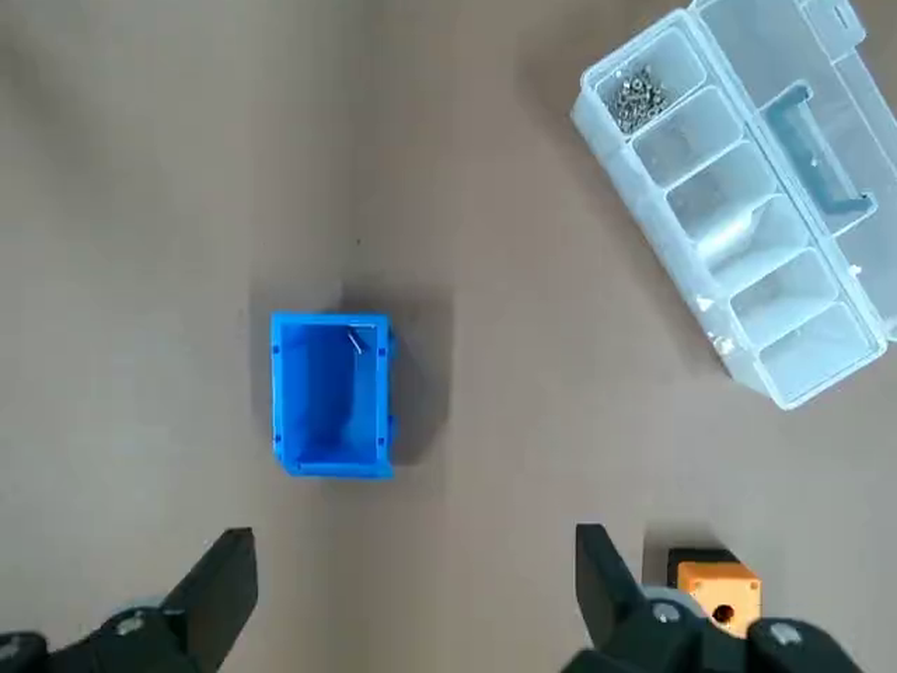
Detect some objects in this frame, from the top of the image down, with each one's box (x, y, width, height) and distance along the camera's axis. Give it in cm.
clear plastic organizer box: [572, 0, 325, 409], 47.0 cm
blue plastic bin: [271, 313, 121, 167], 60.5 cm
orange and black block: [667, 550, 95, 88], 54.7 cm

